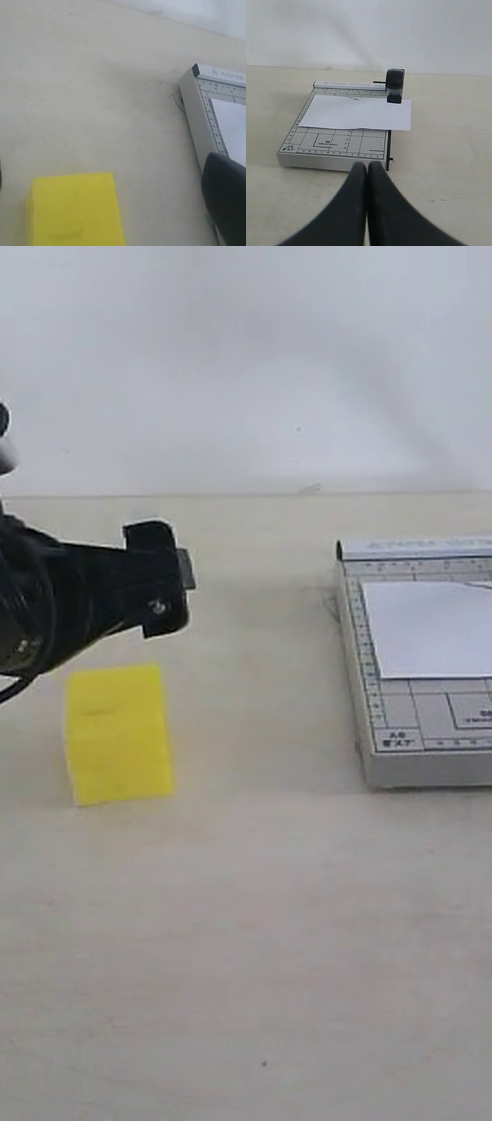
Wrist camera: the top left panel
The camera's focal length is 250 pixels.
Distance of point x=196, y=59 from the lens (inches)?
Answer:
Roughly 16.4 inches from the viewpoint.
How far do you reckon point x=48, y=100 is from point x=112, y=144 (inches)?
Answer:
About 3.5 inches apart.
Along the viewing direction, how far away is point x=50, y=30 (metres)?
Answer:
Close to 0.343 metres.
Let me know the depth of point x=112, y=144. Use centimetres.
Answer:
That's 28.6 centimetres.
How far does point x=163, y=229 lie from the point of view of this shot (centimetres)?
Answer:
Depth: 25.7 centimetres.
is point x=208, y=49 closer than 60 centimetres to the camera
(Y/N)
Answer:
Y
